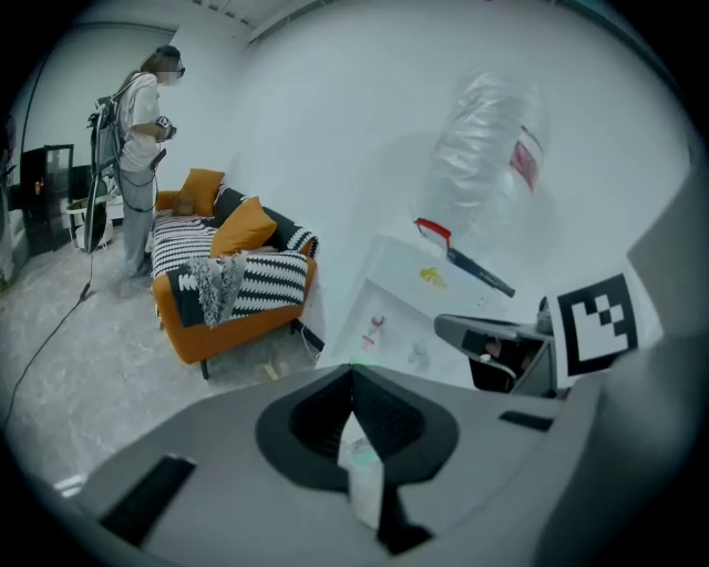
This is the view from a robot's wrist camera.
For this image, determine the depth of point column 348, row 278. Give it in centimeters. 76.4 cm.
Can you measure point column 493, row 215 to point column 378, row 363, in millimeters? 433 mm.
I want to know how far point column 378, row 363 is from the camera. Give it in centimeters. 41.8 cm.
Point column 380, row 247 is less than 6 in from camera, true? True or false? False.
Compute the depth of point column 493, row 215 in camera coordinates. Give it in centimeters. 25.2 cm.
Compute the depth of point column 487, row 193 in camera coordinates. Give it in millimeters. 238 mm.
